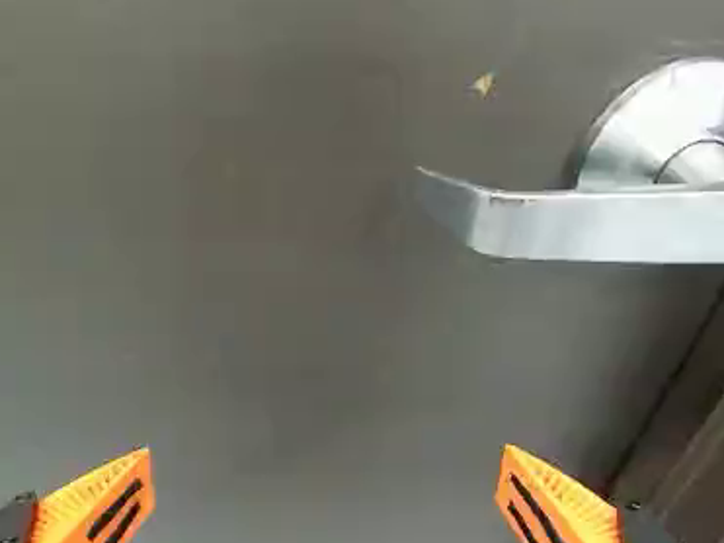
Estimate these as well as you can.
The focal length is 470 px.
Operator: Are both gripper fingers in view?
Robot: Yes, a finger shows at each lower corner.
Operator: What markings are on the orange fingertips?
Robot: They have dark slot-like stripes on them.
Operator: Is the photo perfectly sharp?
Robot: No, it looks somewhat soft and blurry.
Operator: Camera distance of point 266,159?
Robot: 22.5cm.
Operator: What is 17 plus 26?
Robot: 17 plus 26 is 43.
